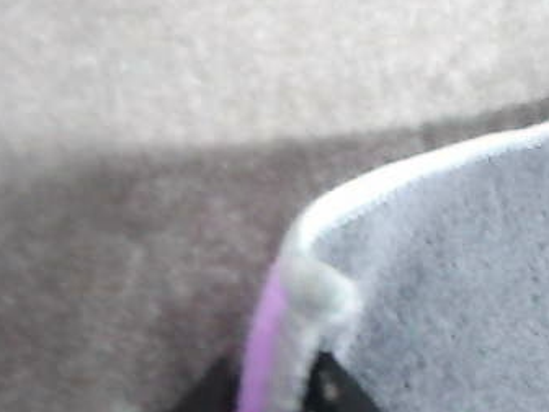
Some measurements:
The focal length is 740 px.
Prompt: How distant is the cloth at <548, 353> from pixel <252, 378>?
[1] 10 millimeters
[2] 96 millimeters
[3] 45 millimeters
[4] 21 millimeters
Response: 2

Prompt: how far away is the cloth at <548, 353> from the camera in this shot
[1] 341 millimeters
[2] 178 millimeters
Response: 2

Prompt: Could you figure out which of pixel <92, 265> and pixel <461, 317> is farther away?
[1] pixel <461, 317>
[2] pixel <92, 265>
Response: 1

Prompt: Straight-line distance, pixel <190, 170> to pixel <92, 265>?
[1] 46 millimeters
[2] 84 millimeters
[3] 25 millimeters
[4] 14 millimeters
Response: 3

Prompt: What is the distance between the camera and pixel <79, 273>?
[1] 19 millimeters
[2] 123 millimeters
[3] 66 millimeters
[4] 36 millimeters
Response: 2

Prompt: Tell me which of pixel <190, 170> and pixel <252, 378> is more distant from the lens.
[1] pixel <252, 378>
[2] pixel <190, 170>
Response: 2

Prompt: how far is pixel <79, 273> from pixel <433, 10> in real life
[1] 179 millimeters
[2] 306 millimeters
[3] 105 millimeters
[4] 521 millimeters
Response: 3

